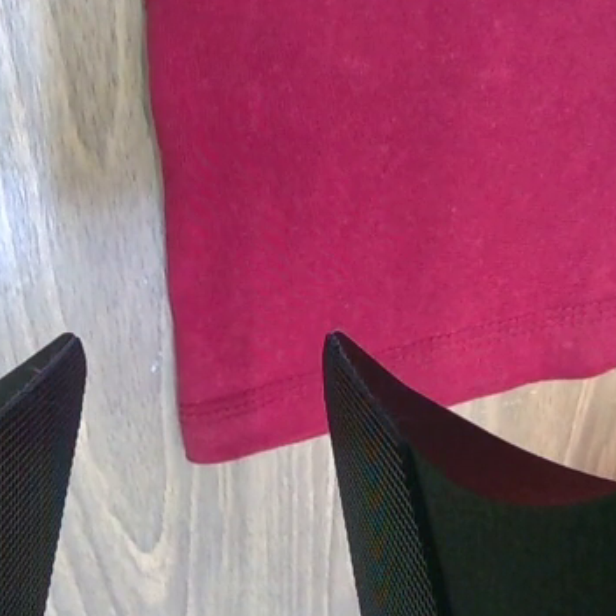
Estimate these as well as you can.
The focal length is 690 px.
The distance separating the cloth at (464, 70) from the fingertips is 11 cm.
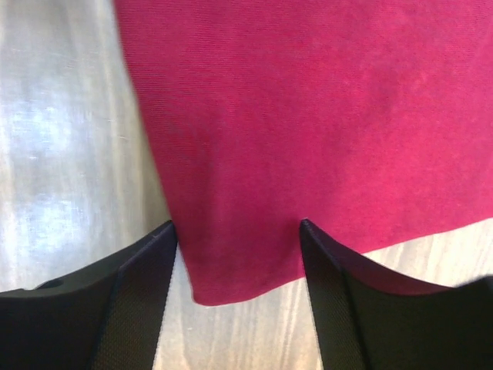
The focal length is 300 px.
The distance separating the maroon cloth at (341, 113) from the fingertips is 8 cm.
